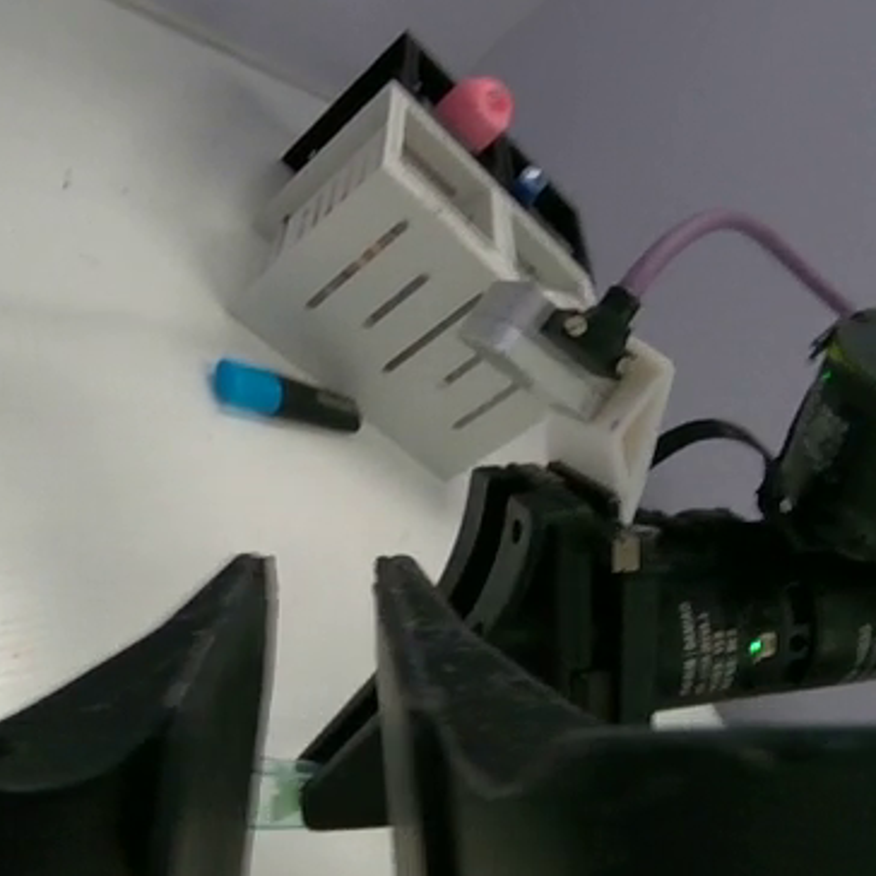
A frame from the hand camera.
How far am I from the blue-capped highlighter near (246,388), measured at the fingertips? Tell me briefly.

About 34.4 cm from the blue-capped highlighter near (246,388).

